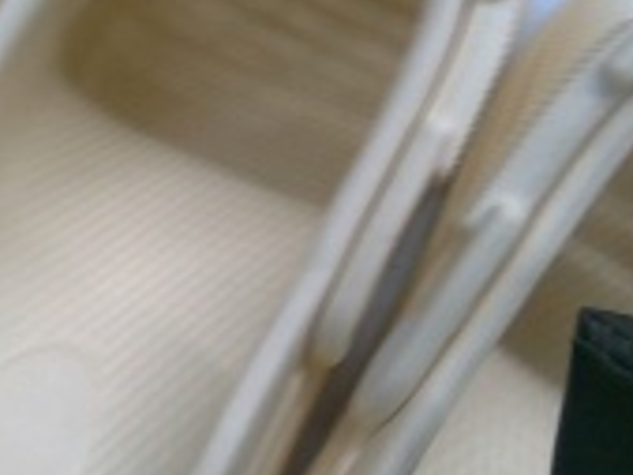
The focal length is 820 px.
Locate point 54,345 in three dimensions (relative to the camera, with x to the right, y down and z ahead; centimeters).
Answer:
(-5.1, 2.1, 15.1)

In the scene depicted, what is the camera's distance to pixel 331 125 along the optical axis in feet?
0.647

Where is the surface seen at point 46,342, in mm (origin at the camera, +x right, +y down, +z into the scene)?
(-52, 20, 151)

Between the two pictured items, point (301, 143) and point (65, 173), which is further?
point (301, 143)

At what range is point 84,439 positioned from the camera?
0.142 meters

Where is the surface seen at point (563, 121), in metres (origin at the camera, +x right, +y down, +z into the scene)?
(0.033, -0.016, 0.122)

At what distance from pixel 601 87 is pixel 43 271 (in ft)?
0.341

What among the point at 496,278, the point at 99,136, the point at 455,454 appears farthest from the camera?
the point at 99,136

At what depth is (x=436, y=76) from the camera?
132 mm

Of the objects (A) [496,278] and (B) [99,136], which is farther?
(B) [99,136]

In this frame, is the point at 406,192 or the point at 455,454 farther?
the point at 455,454

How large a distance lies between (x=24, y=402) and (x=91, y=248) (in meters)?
0.037

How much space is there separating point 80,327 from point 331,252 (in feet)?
0.188

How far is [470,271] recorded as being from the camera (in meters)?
0.122

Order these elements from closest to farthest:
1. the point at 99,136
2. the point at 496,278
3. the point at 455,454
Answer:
the point at 496,278, the point at 455,454, the point at 99,136

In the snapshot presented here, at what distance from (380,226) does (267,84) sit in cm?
8.2

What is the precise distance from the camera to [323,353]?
0.128 m

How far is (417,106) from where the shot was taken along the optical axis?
0.131 meters

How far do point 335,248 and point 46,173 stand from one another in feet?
0.248

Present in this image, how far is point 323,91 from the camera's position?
20.0 cm

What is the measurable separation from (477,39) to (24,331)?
0.312 ft

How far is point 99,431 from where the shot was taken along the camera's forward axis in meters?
0.143

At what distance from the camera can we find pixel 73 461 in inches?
5.47
